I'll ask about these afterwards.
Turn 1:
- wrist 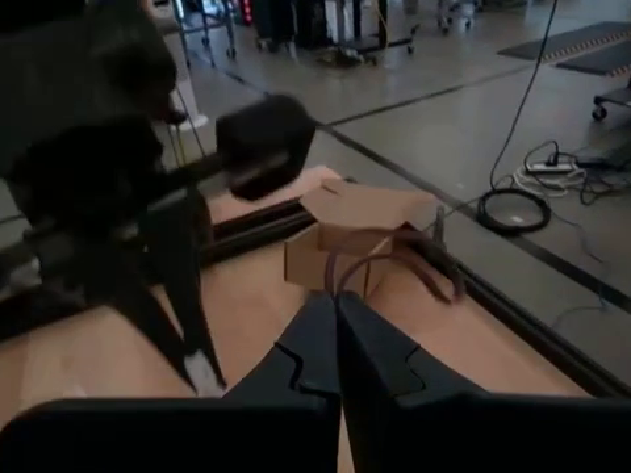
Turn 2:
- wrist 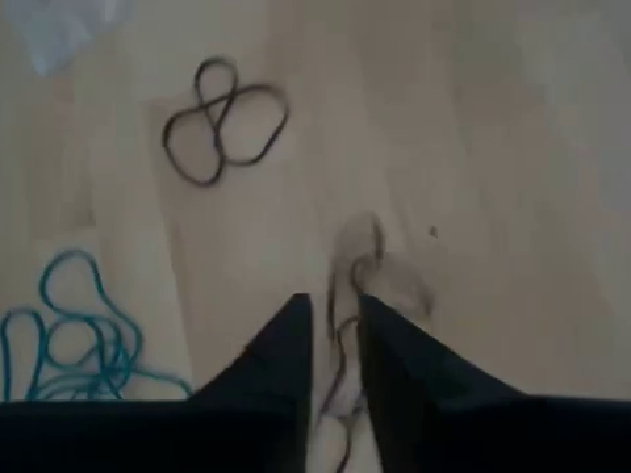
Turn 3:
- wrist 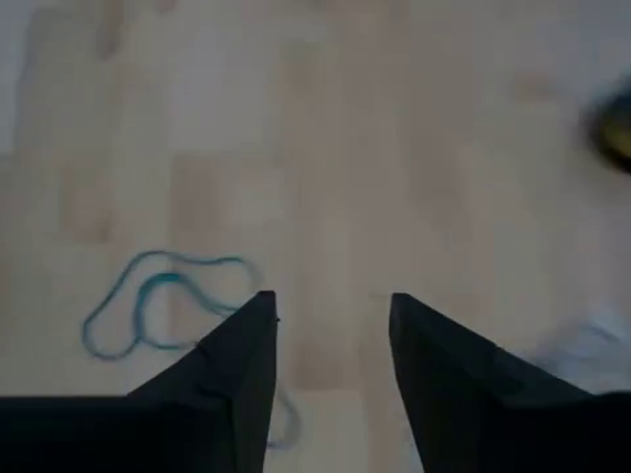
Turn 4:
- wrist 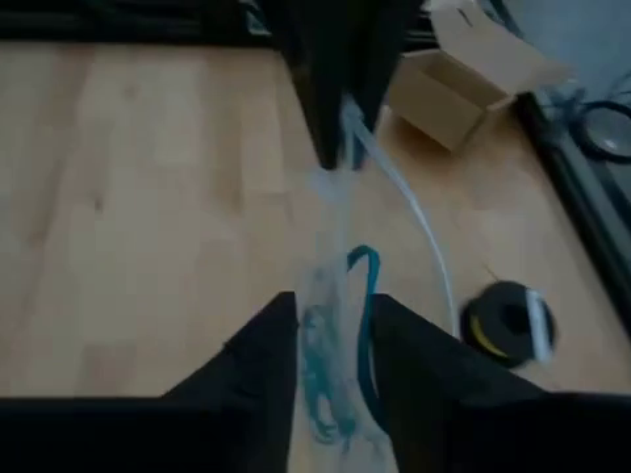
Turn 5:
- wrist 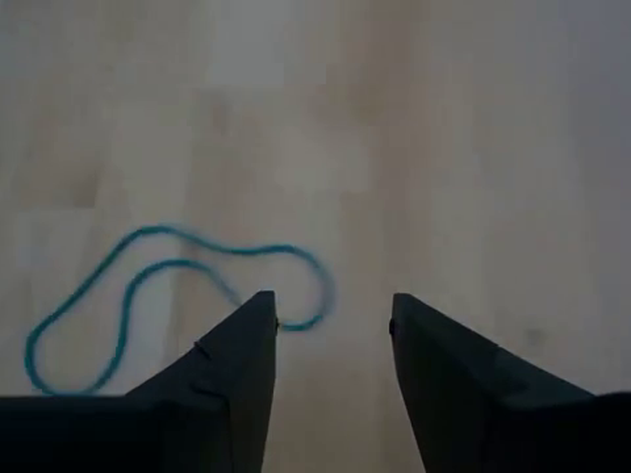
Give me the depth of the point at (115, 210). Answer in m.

It's roughly 0.19 m from the lens.

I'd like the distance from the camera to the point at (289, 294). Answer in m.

The camera is 0.18 m from the point at (289, 294).

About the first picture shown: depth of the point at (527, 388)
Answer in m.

That's 0.42 m.

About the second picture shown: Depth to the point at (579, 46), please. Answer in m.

0.23 m from the camera.

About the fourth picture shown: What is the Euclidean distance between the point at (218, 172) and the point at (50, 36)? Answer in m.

About 0.29 m, straight-line.

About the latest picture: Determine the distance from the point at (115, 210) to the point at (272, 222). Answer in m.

0.07 m

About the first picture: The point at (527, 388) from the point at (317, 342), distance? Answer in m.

The distance is about 0.42 m.

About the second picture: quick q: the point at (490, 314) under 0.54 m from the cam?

Yes.

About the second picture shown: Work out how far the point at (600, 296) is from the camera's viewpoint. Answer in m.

0.22 m.

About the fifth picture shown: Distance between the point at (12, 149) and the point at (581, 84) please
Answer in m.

approx 0.28 m

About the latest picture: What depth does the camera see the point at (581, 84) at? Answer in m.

0.21 m, roughly.

